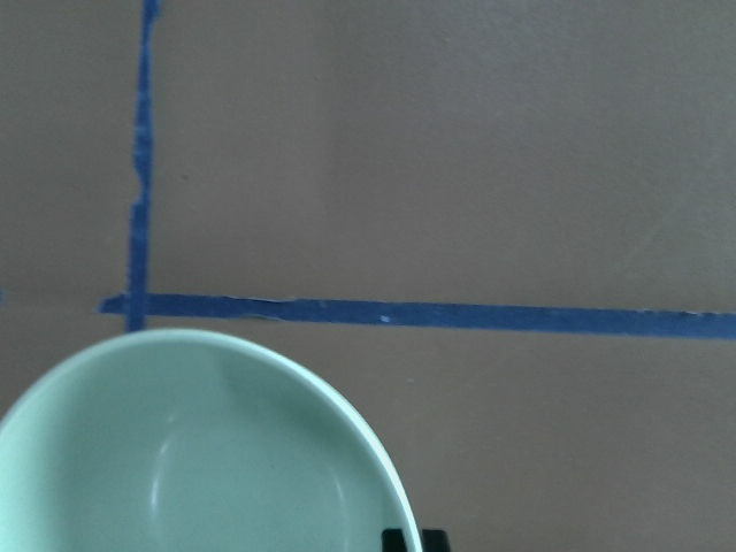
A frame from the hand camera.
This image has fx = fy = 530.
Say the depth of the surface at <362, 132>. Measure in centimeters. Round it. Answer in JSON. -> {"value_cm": 23}
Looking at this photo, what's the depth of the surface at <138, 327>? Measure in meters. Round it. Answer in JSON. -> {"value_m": 0.24}
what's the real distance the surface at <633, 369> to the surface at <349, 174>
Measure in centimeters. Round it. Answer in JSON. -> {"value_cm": 14}
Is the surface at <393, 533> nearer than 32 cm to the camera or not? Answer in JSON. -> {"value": true}
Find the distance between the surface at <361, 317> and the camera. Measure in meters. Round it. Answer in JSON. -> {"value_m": 0.22}
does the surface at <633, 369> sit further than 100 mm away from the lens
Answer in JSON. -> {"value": true}
